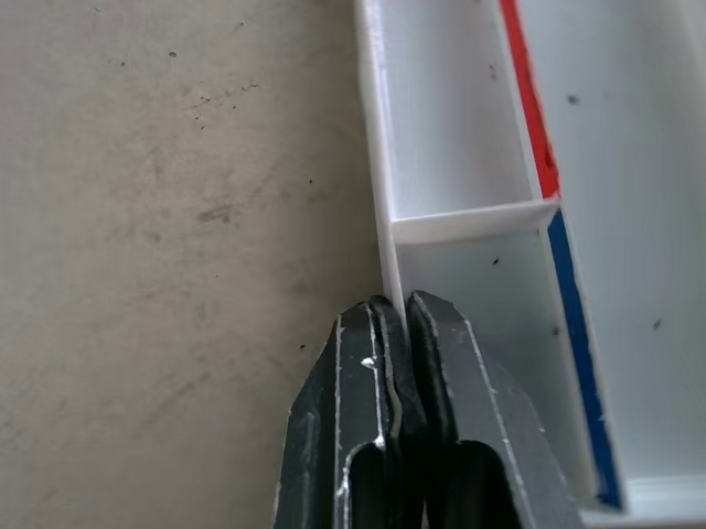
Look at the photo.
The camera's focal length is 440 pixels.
<question>i need the depth for the point at (633, 261)</question>
<answer>I'd estimate 10 cm.</answer>
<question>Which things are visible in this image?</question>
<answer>Black gripper jaws, a white divided tray with red and blue strips, dark specks, a beige surface</answer>
<question>distance from camera to the point at (530, 224)?</question>
<answer>Looks like 10 cm.</answer>
<question>At what distance from the camera does the thin wall at pixel (382, 222) appear?</question>
<answer>10 cm, roughly.</answer>
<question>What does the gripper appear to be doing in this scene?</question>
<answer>It appears to be gripping or positioned at the edge of a white container, possibly to move it.</answer>
<question>More than 22 cm between the camera and the point at (694, 441)?</question>
<answer>No</answer>
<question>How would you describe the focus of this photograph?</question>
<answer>The image is somewhat soft, with slight blur in places.</answer>
